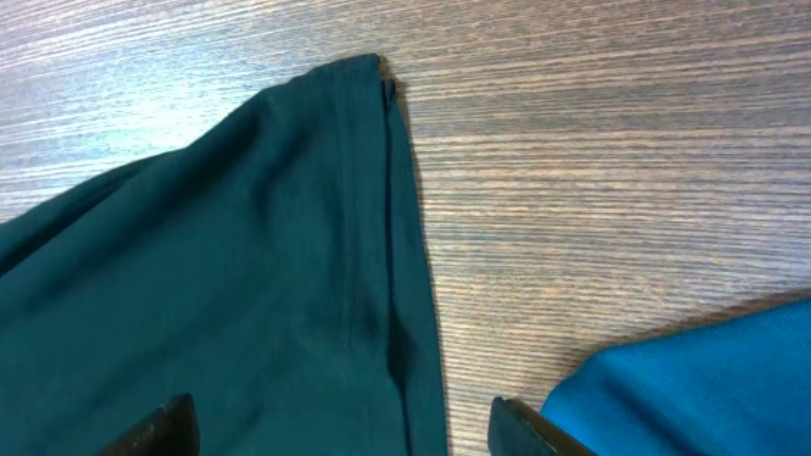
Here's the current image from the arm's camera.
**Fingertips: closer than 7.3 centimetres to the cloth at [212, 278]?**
no

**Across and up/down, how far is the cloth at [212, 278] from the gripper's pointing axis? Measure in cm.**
6.6 centimetres left; 3.1 centimetres down

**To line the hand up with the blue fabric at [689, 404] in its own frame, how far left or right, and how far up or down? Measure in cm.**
10.5 centimetres right; 3.4 centimetres down

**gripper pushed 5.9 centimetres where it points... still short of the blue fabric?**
no

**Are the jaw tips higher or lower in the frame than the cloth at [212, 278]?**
lower

